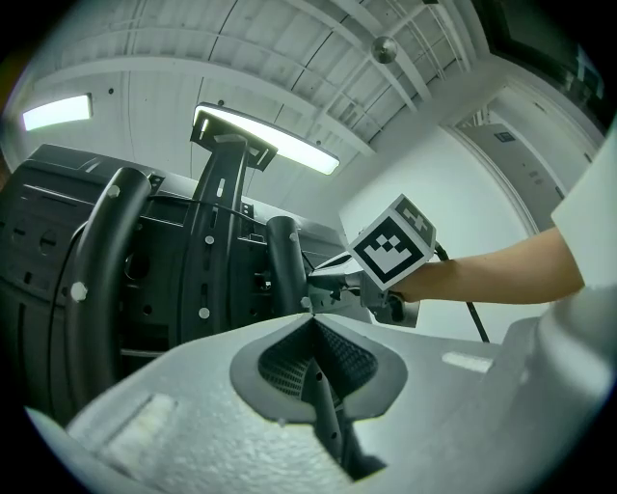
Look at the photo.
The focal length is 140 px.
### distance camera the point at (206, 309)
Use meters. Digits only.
0.129

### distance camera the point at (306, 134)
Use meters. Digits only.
1.059

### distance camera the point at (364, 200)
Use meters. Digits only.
1.438

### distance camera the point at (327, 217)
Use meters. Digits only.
1.928

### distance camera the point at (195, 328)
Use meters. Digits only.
0.112

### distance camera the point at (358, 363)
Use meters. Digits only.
0.061

